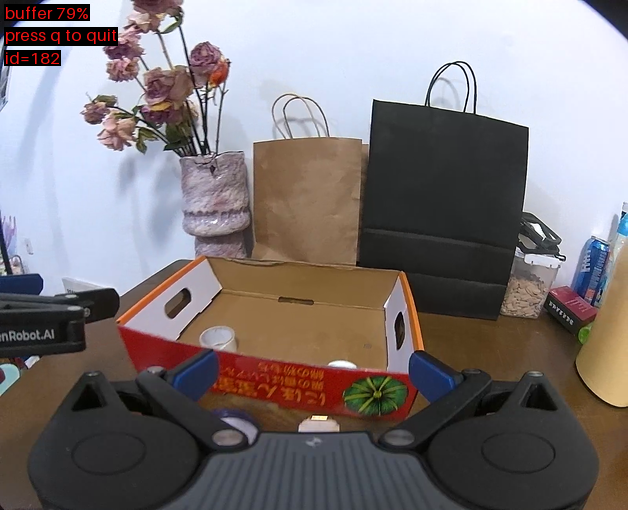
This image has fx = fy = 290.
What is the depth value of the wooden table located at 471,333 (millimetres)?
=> 398 millimeters
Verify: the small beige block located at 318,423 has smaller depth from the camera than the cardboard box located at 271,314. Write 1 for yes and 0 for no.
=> 1
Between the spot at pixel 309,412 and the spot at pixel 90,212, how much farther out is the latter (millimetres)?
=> 438 millimeters
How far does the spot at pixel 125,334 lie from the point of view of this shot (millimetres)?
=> 272 millimeters
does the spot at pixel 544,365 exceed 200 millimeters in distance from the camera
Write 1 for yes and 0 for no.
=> 1
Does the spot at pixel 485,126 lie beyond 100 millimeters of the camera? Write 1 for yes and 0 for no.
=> 1
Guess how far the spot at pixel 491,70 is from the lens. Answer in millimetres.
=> 351 millimeters
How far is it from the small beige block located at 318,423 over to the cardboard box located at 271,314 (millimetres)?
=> 246 millimeters
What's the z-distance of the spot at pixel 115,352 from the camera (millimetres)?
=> 329 millimeters
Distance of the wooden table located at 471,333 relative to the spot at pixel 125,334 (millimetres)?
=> 469 millimeters
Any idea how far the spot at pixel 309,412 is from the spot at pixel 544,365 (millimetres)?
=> 343 millimeters
